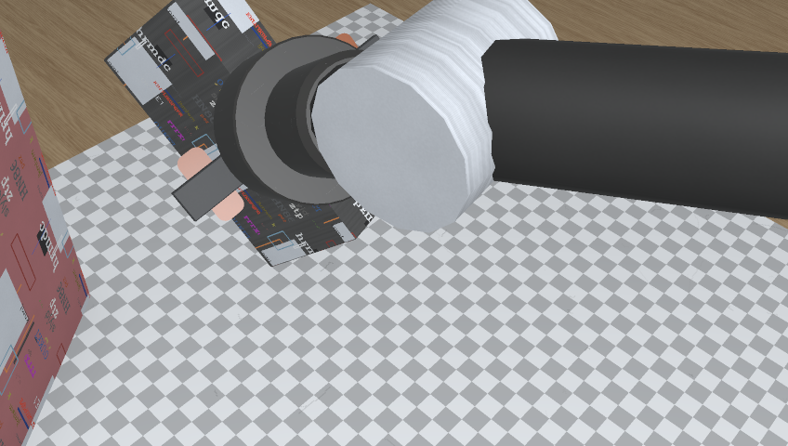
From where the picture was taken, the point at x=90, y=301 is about 52.9cm away.
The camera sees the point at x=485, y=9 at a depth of 23.3cm.
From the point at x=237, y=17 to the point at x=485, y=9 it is 24.9cm.
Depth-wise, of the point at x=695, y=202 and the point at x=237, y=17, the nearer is the point at x=695, y=202.
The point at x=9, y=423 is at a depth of 43.4cm.
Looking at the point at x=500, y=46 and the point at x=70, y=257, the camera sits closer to the point at x=500, y=46.
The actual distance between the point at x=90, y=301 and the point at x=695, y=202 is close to 42.4cm.
